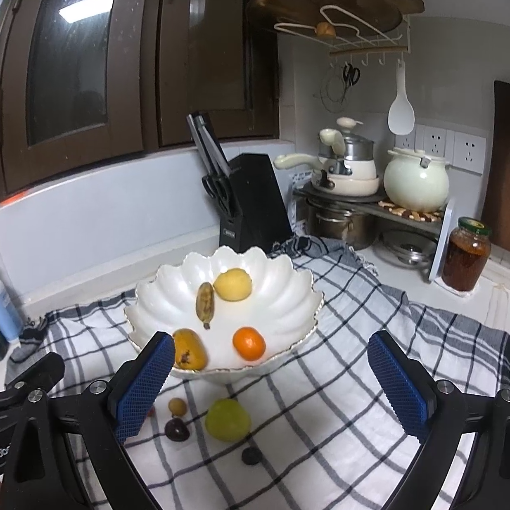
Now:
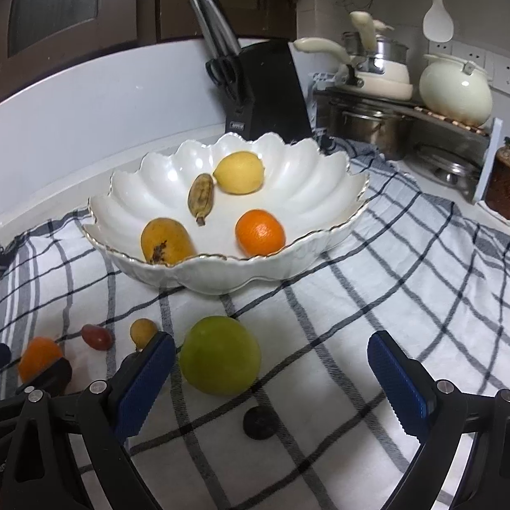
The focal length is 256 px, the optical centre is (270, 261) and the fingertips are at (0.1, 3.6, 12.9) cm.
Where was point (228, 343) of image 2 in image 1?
[232, 412]
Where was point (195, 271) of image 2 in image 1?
[211, 376]
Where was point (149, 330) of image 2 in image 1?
[181, 406]
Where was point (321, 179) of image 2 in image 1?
[293, 292]
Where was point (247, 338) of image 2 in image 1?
[242, 409]
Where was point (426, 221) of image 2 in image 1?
[377, 313]
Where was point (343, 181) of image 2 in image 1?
[308, 295]
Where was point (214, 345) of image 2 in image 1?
[224, 413]
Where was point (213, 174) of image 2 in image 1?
[213, 285]
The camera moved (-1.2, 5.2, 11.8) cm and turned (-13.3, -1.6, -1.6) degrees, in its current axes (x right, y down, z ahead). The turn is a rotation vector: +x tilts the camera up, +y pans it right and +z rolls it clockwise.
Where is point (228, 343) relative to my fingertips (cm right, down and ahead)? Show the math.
Same point in image 1: (232, 412)
Lens distortion: too large to triangulate
Depth ≈ 13.1 cm
Right of the camera ≈ -2.3 cm
Down from the camera ≈ 4.4 cm
From the fingertips = (right, down, depth) − fingertips = (-2.3, 4.4, 13.1) − (0.1, 3.6, 12.9) = (-2.4, 0.8, 0.2) cm
Between the fingers? maybe
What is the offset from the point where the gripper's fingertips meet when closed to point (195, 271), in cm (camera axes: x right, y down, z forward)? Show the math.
Same point in image 1: (211, 376)
Lens distortion: too large to triangulate
Depth ≈ 14.1 cm
Right of the camera ≈ -4.3 cm
Down from the camera ≈ 0.6 cm
From the fingertips = (right, down, depth) − fingertips = (-4.3, 0.6, 14.1) − (0.1, 3.6, 12.9) = (-4.4, -3.0, 1.2) cm
Between the fingers? no
